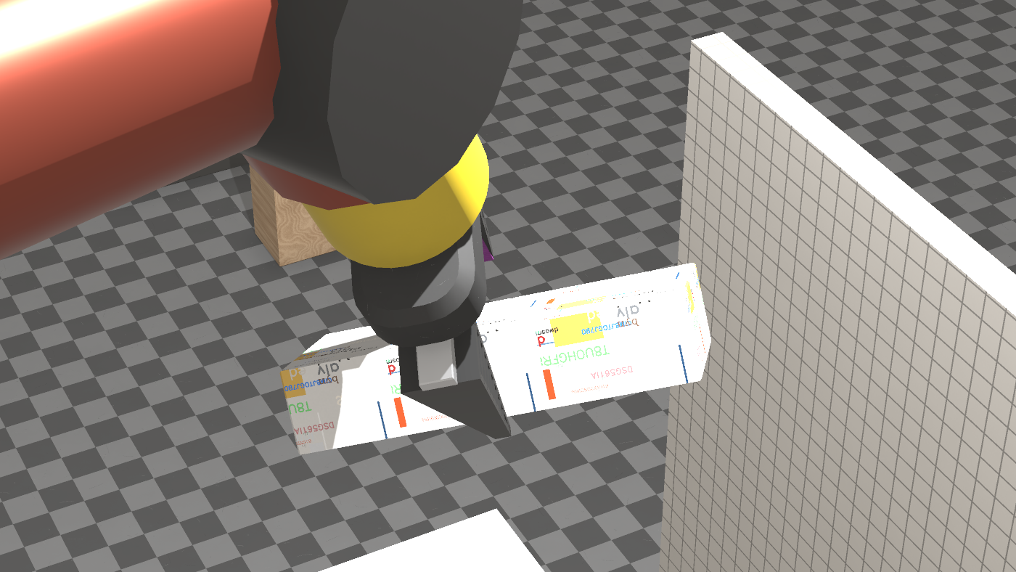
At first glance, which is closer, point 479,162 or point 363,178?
point 363,178

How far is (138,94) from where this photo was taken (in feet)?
1.81

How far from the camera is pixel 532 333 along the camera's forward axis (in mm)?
847

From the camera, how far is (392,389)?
859mm

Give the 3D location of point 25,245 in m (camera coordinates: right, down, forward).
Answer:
(-0.126, -0.010, 0.550)

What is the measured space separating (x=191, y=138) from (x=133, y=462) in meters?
1.88

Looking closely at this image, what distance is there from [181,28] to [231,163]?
92.54 inches

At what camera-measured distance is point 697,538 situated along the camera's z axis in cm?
132.0

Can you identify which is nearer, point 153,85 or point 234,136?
point 153,85

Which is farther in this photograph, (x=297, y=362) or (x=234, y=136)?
(x=297, y=362)

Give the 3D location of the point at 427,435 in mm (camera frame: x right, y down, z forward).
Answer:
(-94, 173, 2453)

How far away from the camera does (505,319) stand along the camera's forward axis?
0.87m

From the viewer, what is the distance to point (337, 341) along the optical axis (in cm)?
91.5

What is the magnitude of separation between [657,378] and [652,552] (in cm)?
147.9

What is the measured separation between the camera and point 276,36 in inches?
23.31

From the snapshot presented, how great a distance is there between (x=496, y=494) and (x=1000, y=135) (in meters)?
1.03

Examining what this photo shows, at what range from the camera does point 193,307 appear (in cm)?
264.9
